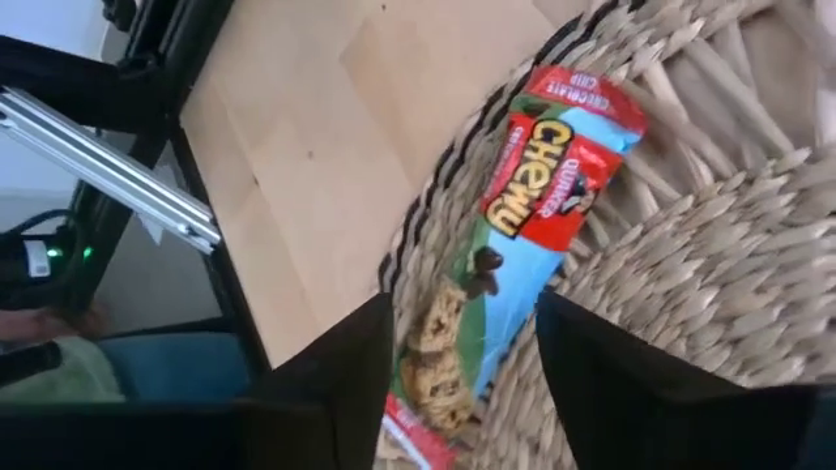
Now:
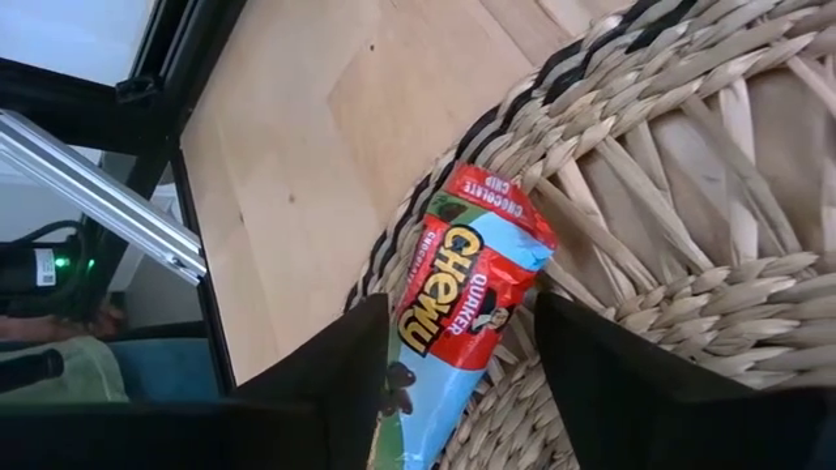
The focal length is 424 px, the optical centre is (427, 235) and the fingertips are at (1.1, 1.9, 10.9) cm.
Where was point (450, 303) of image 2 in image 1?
[541, 188]
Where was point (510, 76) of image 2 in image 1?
out of view
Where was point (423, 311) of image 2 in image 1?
[514, 197]
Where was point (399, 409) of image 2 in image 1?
[484, 291]
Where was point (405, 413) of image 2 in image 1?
[491, 295]
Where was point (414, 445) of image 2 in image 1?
[495, 330]
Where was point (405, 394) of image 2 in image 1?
[492, 277]
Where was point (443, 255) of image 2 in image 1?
[533, 146]
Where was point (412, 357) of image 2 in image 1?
[500, 241]
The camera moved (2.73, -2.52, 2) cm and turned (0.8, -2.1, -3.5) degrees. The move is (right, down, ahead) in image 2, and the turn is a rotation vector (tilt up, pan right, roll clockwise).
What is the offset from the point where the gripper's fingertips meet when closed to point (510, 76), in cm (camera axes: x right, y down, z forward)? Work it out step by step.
Same point in image 1: out of view, so can't triangulate
Depth by eye ≈ 11.7 cm
Right of the camera = (x − centre x) × depth ÷ focal length = (510 − 427) × 11.7 ÷ 424 = 2.3 cm
Down from the camera = (y − centre y) × depth ÷ focal length = (76 − 235) × 11.7 ÷ 424 = -4.4 cm
Offset = (right, down, depth) − fingertips = (2.3, -4.4, 11.7) − (1.1, 1.9, 10.9) = (1.2, -6.3, 0.8) cm
Between the fingers? no
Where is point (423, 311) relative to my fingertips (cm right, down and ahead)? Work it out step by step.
Same point in image 1: (514, 197)
Lens distortion: small
Without the rotation = (514, 197) rotated by (-0.8, 2.1, 3.5) degrees = (532, 209)
Parallax in x = 532 − 423 = 109 px
Pixels from centre = 532 − 427 = 105 px
Depth = (focal length × move right − pixels from centre × move ahead) ÷ parallax = (424 × 2.73 − 105 × 2) ÷ 109 = (1157.52 − 210) ÷ 109 = 947.52 ÷ 109 = 8.7 cm
Right of the camera = (x − centre x) × depth ÷ focal length = (423 − 427) × 8.7 ÷ 424 = -0.1 cm
Down from the camera = (y − centre y) × depth ÷ focal length = (311 − 235) × 8.7 ÷ 424 = 1.6 cm
Offset = (right, down, depth) − fingertips = (-0.1, 1.6, 8.7) − (1.1, 1.9, 10.9) = (-1.2, -0.3, -2.2) cm
Between the fingers? maybe
